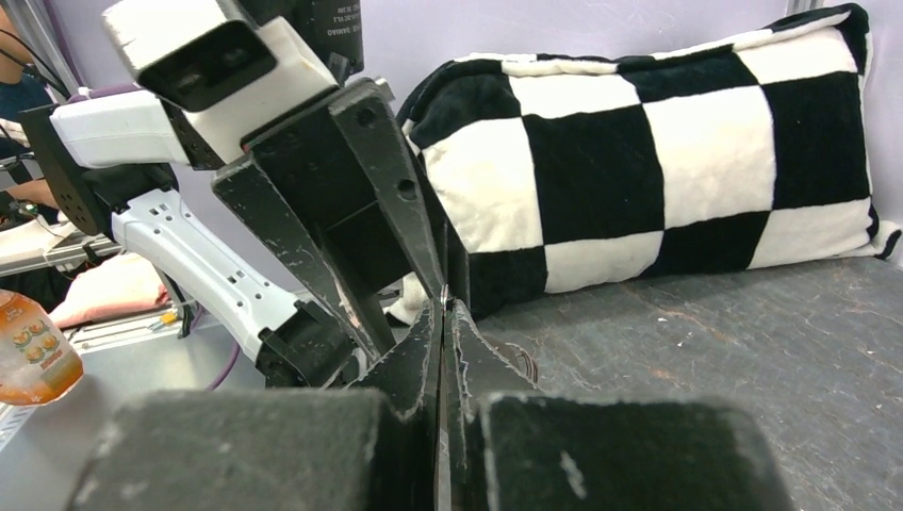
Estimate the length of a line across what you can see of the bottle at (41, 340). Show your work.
Real size ≈ 13.1 cm
Opposite edges: (41, 307), (41, 404)
Size in the image = 404 - 307 = 97 px
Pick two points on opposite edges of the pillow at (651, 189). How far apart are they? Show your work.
Real size ≈ 28.5 cm
Opposite edges: (632, 56), (663, 273)
Size in the image = √((663 - 632)² + (273 - 56)²) = 219 px
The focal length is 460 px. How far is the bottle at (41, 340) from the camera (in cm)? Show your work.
Depth = focal length × real size / size in the image = 460 × 13.1 / 97 = 62.1 cm
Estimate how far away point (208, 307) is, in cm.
44.9
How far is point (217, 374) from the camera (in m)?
0.632
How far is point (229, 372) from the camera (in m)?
0.632
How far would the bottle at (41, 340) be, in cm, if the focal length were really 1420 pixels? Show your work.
Depth = focal length × real size / size in the image = 1420 × 13.1 / 97 = 191.8 cm
